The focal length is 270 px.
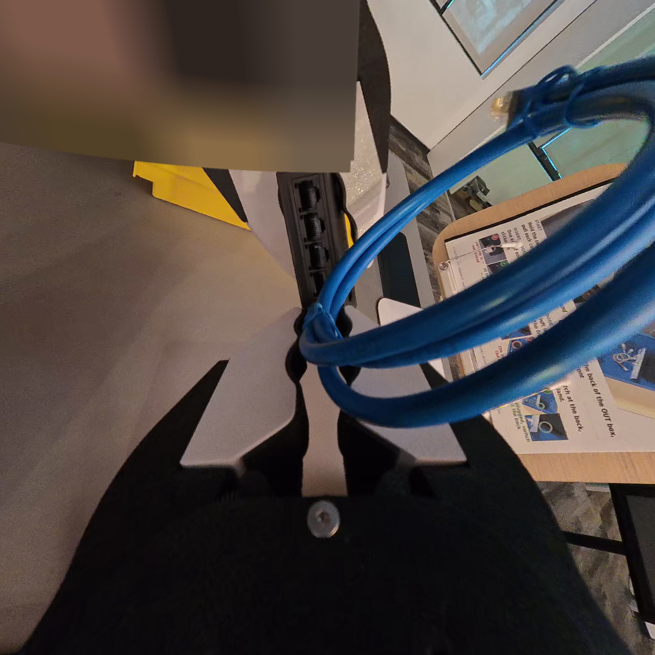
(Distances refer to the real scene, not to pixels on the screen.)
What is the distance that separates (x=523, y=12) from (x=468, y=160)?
11.768 ft

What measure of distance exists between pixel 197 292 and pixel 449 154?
3571 mm

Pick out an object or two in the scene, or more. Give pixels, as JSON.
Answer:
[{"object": "blue cord", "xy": [443, 340]}]

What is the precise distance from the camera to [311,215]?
0.134 metres

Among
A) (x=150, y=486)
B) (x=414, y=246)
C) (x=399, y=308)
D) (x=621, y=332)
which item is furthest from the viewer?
(x=414, y=246)

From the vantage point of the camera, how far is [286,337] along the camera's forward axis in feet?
0.347

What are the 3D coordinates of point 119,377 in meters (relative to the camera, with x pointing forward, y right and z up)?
(0.241, -0.182, -0.044)

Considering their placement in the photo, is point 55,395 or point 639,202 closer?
point 639,202

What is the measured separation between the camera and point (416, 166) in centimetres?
288.2

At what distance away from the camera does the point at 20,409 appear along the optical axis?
200mm

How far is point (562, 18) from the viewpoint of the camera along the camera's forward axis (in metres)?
2.215

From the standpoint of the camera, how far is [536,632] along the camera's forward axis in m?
0.038

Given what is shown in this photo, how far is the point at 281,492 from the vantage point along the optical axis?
287 mm

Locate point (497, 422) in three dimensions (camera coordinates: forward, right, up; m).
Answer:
(0.315, 0.195, -0.109)

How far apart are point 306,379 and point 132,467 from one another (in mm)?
296

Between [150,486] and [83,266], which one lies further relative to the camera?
[83,266]

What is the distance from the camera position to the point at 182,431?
0.070m

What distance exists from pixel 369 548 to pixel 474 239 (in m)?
0.422
